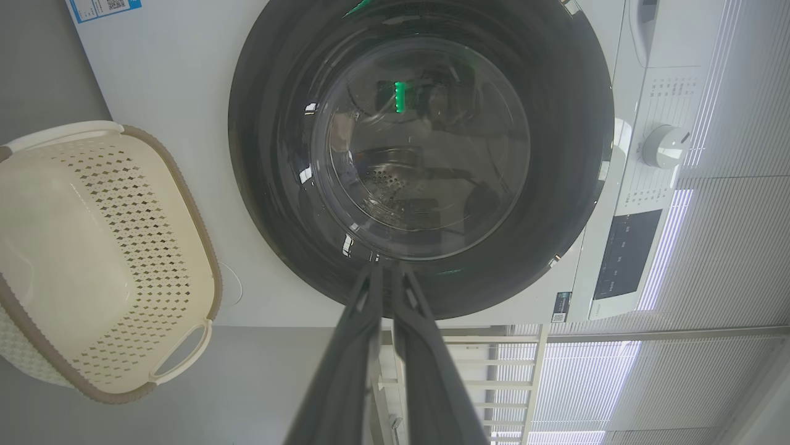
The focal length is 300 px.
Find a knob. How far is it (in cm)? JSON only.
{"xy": [663, 144], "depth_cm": 37.3}
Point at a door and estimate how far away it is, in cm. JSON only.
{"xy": [272, 185], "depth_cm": 40.4}
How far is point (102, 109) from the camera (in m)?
0.419
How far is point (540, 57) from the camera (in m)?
0.331
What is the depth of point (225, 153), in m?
0.425
